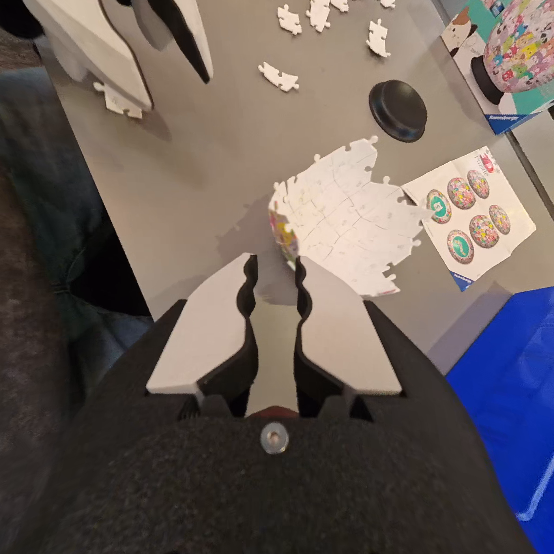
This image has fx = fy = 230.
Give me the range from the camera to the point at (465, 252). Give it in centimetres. Roughly 29.6 cm from the viewpoint.
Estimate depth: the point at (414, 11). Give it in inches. Estimated at 14.8 in.
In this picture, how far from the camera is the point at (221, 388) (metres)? Its depth is about 0.066 m.
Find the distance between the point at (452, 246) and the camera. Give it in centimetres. Close to 29.1 cm.
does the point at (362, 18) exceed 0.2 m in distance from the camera Yes
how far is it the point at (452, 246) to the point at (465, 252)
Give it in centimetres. Straight line: 2.2 cm.
